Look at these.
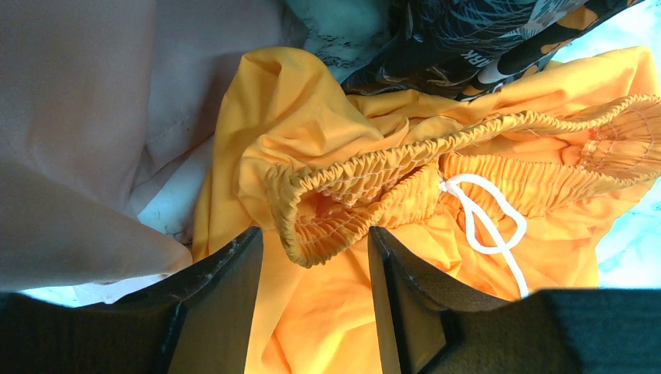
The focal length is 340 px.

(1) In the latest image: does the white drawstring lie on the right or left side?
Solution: right
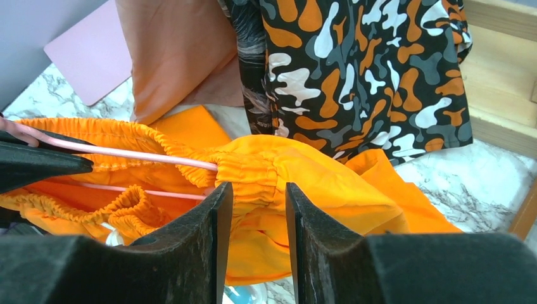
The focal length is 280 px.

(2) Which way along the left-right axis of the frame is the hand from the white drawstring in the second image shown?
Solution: right
